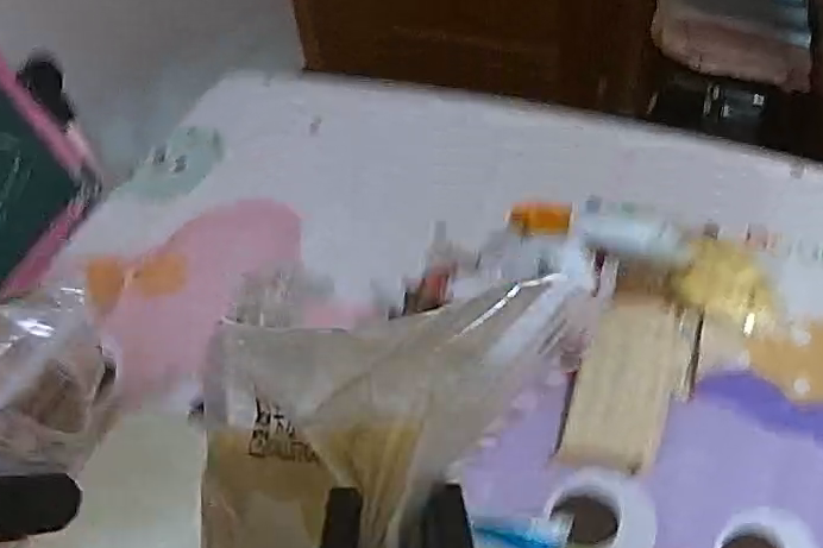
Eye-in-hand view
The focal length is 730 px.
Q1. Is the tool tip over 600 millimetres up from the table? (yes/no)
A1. no

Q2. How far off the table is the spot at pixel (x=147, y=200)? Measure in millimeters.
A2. 0 millimetres

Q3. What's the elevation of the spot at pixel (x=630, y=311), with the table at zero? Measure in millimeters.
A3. 23 millimetres

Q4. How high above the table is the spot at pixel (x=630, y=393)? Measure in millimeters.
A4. 17 millimetres

